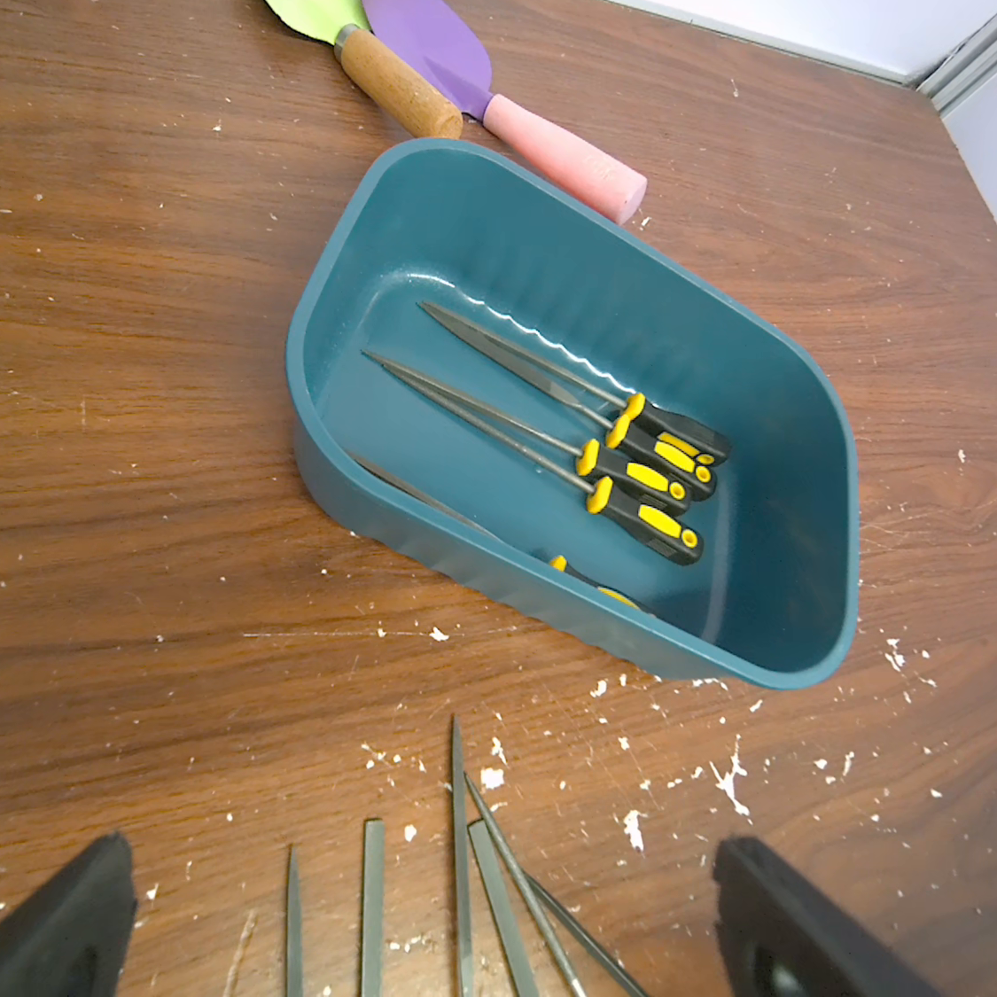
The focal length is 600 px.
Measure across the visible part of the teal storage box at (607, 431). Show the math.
Real span ≈ 24.8 cm
Opposite edges: (307, 284), (858, 555)
Span in the image = √((858 − 307)² + (555 − 284)²) = 614 px
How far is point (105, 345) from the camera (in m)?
0.25
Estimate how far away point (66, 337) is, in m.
0.24
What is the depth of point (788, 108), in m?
0.50
